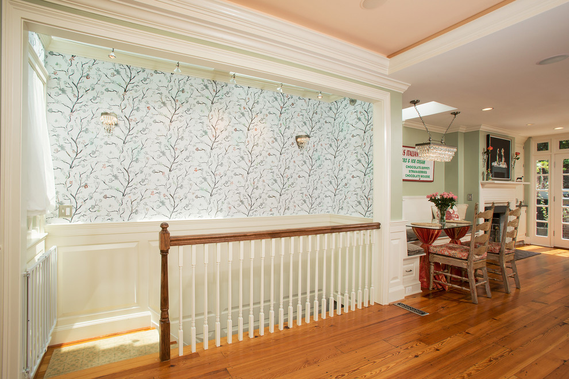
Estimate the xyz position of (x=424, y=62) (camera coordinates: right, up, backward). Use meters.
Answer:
(1.36, 1.23, -2.85)

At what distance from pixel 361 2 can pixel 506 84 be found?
2370 millimetres

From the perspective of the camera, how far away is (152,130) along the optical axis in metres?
3.18

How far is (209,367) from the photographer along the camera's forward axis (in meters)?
2.09

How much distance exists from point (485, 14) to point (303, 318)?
10.8 feet

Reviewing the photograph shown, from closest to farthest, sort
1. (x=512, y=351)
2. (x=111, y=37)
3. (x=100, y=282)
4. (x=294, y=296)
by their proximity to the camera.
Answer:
(x=111, y=37), (x=512, y=351), (x=100, y=282), (x=294, y=296)

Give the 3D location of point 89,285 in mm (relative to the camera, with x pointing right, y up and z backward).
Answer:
(-1900, -932, -2865)

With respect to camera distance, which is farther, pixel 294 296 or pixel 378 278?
pixel 294 296

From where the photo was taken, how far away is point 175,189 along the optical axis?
10.8 feet

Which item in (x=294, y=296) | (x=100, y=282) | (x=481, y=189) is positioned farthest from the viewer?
(x=481, y=189)

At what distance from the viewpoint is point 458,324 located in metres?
2.82

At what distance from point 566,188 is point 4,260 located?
29.3 feet

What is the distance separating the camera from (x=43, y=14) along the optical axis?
1771 mm

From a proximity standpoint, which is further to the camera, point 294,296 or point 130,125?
point 294,296

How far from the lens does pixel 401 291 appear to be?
3.47 meters

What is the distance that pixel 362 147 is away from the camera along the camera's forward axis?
145 inches

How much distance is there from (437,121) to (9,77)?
5.77 m

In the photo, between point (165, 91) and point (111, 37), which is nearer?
point (111, 37)

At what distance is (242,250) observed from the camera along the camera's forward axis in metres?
2.42

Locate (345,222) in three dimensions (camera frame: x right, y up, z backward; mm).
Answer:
(828, -452, -4020)

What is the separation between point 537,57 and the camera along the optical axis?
8.86ft

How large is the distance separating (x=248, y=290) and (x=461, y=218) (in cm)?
416

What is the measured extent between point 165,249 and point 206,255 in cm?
32
